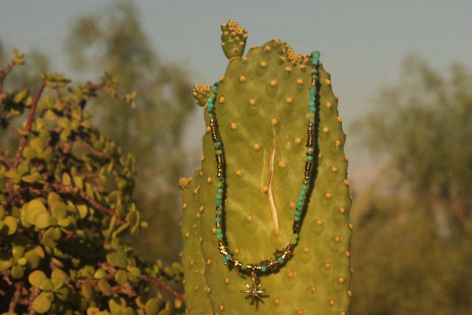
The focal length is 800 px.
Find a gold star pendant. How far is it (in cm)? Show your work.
Position in the image: (253, 289)
Edges: (252, 272), (253, 303)
Apparent span = sqrt((253 - 252)^2 + (303 - 272)^2) = 31 px
Physical span ≈ 2.1 cm
Depth = focal length * physical span / apparent span = 800 * 2.1 / 31 = 54.2 cm
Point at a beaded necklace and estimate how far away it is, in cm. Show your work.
Position in the image: (300, 198)
Edges: (246, 297), (313, 51)
Apparent span = sqrt((313 - 246)^2 + (297 - 51)^2) = 255 px
Physical span ≈ 17.3 cm
Depth = focal length * physical span / apparent span = 800 * 17.3 / 255 = 54.3 cm
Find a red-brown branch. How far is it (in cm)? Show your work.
Position in the image: (84, 197)
Edges: (53, 183), (125, 219)
Apparent span = sqrt((125 - 53)^2 + (219 - 183)^2) = 80 px
Physical span ≈ 6.2 cm
Depth = focal length * physical span / apparent span = 800 * 6.2 / 80 = 62.0 cm
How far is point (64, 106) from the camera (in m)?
0.752
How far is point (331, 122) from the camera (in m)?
0.556
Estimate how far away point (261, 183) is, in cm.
55.5
